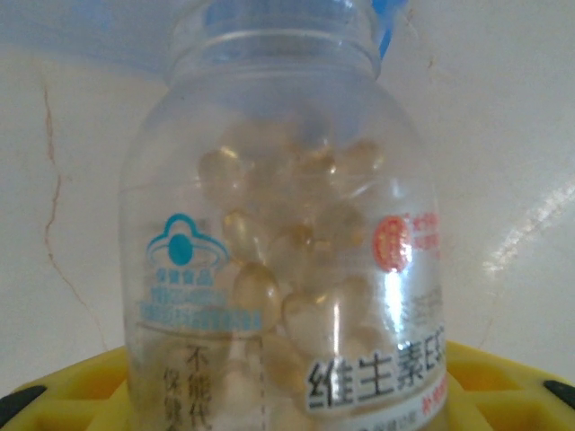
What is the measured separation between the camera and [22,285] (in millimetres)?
154

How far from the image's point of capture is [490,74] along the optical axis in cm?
8.6

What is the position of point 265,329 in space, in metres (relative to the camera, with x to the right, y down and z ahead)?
(-0.004, 0.018, 0.056)

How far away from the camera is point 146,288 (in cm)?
6.1

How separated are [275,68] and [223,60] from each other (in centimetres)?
1.2

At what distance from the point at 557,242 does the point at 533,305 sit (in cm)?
2.3

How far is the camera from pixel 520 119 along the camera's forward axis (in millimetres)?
89

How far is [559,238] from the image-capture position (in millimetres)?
100

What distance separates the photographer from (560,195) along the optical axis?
0.095 m

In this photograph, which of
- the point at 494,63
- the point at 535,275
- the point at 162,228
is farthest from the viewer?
the point at 535,275

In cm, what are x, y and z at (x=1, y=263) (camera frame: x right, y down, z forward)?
(-12.4, 2.1, 15.1)

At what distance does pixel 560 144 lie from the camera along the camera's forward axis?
9.0 cm

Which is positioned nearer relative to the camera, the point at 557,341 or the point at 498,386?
the point at 498,386

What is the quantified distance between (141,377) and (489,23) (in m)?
0.106

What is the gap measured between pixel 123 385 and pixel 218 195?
4.2cm

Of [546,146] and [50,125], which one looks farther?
[50,125]

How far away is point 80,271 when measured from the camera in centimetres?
14.3

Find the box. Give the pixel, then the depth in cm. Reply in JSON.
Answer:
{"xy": [90, 40], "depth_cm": 10.3}

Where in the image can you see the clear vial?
(284, 233)
